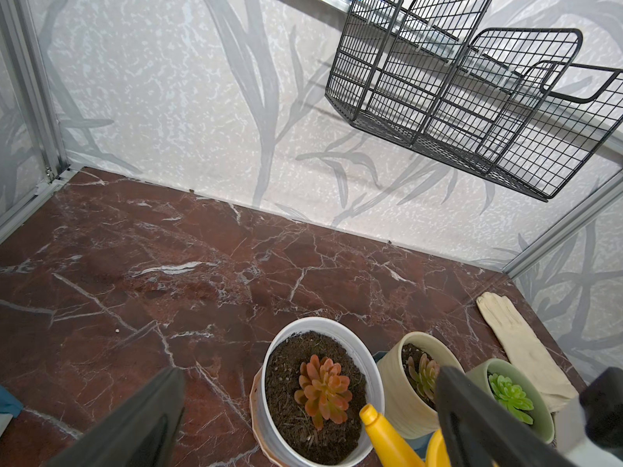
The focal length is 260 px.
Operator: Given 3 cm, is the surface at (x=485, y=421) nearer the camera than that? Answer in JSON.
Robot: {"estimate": false}
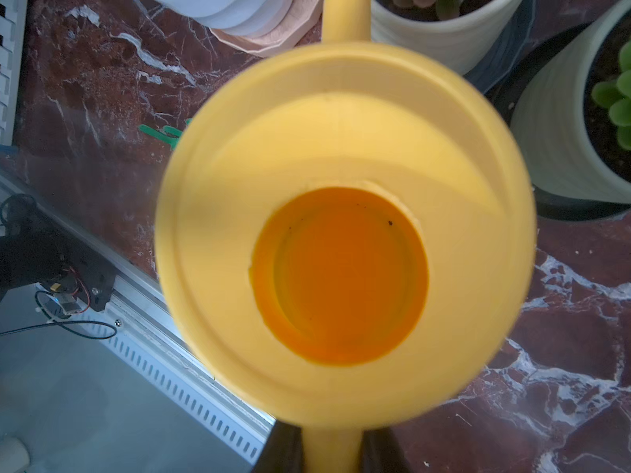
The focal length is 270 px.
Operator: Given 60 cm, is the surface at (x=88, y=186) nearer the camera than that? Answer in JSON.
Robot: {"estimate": true}
